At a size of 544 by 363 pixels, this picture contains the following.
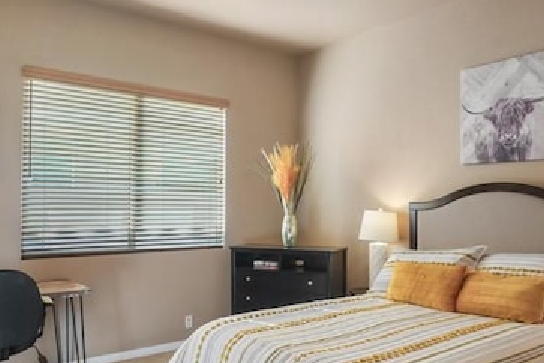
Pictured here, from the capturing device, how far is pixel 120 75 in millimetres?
4323

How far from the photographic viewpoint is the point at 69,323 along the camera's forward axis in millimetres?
3930

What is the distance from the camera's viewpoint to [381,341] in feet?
7.17

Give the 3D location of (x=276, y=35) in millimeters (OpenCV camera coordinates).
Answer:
(61, -1379, 4840)

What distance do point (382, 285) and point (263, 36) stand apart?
107 inches

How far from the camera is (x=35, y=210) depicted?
392 centimetres

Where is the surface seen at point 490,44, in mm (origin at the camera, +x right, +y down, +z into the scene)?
(1640, -1018, 3627)

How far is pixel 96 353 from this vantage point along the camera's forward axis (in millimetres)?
4033

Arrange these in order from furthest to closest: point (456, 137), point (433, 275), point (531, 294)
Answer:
point (456, 137), point (433, 275), point (531, 294)

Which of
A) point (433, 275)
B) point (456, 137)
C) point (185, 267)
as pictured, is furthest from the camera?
point (185, 267)

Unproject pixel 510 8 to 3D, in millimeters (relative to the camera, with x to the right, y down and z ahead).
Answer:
(1731, -1246, 3525)

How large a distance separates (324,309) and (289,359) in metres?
0.88

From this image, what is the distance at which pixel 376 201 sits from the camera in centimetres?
448

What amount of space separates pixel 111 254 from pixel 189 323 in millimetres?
976

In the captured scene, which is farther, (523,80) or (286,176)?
(286,176)

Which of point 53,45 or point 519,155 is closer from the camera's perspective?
point 519,155

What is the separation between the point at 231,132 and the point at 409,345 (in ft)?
10.7

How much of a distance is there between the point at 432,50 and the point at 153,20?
2.40 m

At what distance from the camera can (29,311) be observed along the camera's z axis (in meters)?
2.86

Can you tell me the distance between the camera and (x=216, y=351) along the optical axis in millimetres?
2357

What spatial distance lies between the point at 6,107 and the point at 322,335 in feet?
9.60

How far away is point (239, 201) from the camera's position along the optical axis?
496cm

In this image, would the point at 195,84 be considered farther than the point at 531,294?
Yes
